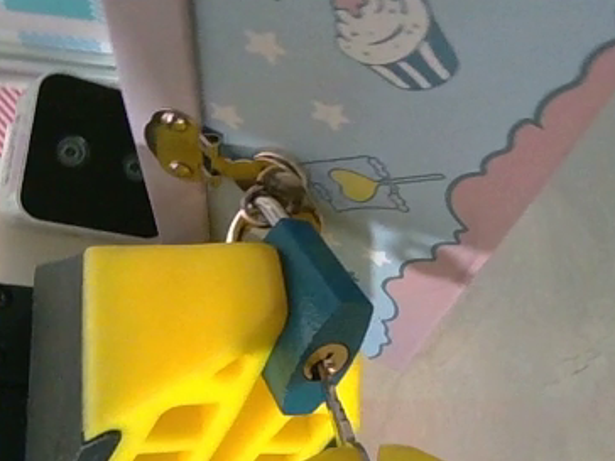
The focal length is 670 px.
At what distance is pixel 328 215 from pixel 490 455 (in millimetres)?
165

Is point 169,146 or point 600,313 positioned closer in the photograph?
point 169,146

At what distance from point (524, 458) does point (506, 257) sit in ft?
0.239

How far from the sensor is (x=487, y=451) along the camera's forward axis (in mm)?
252

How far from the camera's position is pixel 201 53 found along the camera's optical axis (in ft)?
0.338

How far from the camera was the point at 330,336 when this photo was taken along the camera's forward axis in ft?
0.347

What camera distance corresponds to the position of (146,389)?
0.105 metres

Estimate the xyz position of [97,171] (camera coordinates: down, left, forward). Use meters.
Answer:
(-0.016, 0.056, 0.184)

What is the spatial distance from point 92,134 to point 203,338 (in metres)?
0.096

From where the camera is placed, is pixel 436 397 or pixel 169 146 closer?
pixel 169 146

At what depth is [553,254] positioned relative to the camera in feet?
0.699

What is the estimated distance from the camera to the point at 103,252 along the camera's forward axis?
0.384 feet

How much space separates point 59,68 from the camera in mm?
800

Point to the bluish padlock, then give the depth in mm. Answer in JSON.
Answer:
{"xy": [315, 308], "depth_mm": 105}

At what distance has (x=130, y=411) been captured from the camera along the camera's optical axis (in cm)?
10.5

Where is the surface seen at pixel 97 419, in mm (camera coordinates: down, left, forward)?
(29, 32, 105)

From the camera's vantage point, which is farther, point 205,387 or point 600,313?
point 600,313
